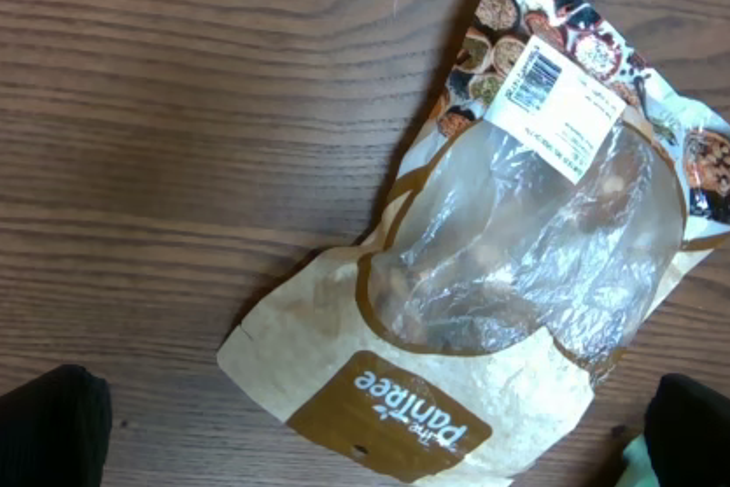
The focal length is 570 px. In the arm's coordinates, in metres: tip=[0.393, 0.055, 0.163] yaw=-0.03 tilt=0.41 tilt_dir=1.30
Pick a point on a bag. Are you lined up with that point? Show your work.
Bag: at (428, 352)
Going straight down, the gripper lands at: (334, 252)
Offset right in the picture: about 0.035 m
Offset up in the picture: about -0.033 m
Picture right, in the arm's axes = (cos(yaw), sin(yaw)) = (cos(-0.03), sin(-0.03)) = (1.000, -0.030)
Picture up, in the arm's axes = (-sin(yaw), cos(yaw)) = (0.030, 1.000)
Move = offset right * picture right + offset up * picture up = 0.035 * (1.000, -0.030) + (-0.033) * (0.030, 1.000) = (0.034, -0.034) m
New position = tip + move = (0.393, 0.055) + (0.034, -0.034) = (0.427, 0.021) m
Distance to move = sqrt(0.034^2 + (-0.034)^2) = 0.048 m
Lined up (within 0.02 m)? 0.048 >= 0.02, so no
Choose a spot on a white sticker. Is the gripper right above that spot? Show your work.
White sticker: at (555, 109)
Going straight down, the gripper lands at: (334, 252)
Offset right in the picture: about 0.082 m
Offset up in the picture: about 0.061 m
Picture right, in the arm's axes = (cos(yaw), sin(yaw)) = (cos(-0.03), sin(-0.03)) = (1.000, -0.030)
Picture up, in the arm's axes = (-sin(yaw), cos(yaw)) = (0.030, 1.000)
Move = offset right * picture right + offset up * picture up = 0.082 * (1.000, -0.030) + 0.061 * (0.030, 1.000) = (0.084, 0.059) m
New position = tip + move = (0.393, 0.055) + (0.084, 0.059) = (0.477, 0.114) m
Distance to move = sqrt(0.084^2 + 0.059^2) = 0.103 m
Lined up (within 0.02 m)? 0.103 >= 0.02, so no
